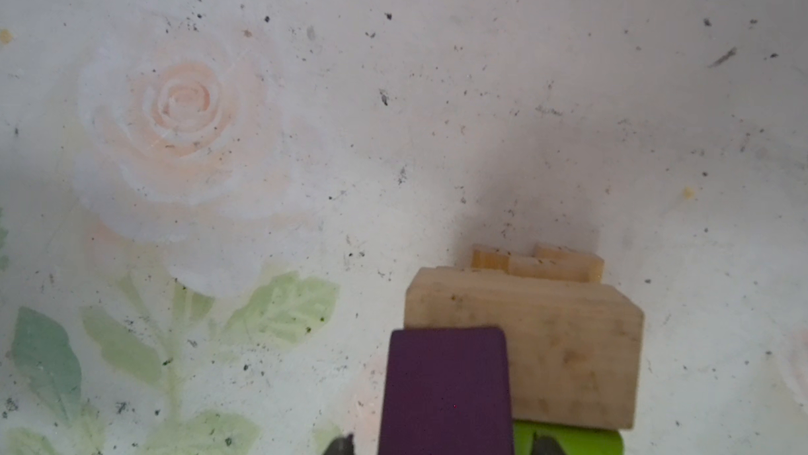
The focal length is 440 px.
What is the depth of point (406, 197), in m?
0.186
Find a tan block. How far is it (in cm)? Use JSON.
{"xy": [570, 327], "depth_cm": 11.0}
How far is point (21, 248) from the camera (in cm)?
20.2
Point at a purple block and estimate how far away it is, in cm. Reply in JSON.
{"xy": [447, 454], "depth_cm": 8.7}
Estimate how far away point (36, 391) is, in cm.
20.6
